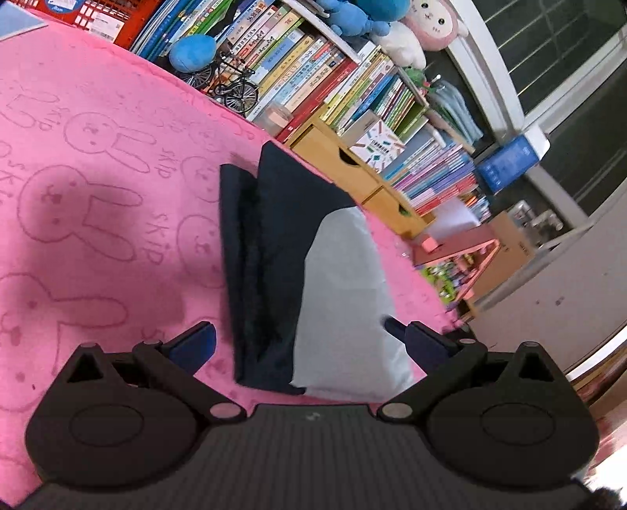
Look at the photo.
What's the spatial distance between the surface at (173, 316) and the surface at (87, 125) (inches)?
Approx. 8.1 inches
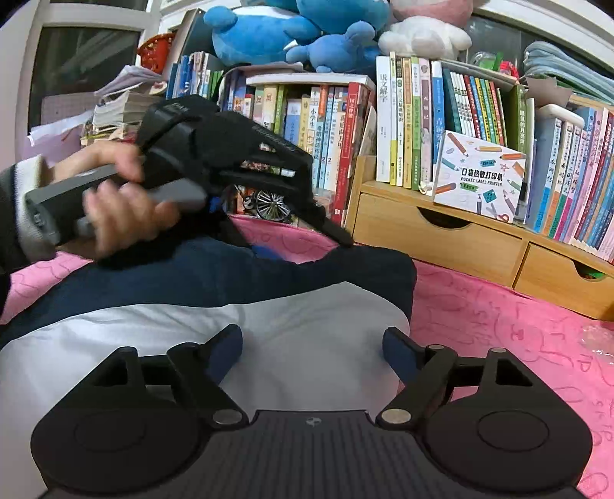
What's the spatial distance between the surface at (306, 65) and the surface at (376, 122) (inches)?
Approx. 5.6 inches
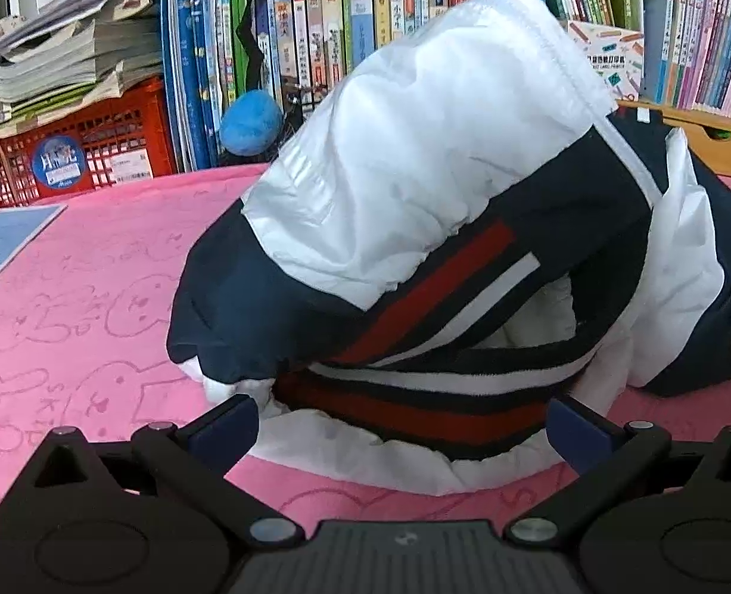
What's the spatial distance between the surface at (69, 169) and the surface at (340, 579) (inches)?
Approx. 24.3 inches
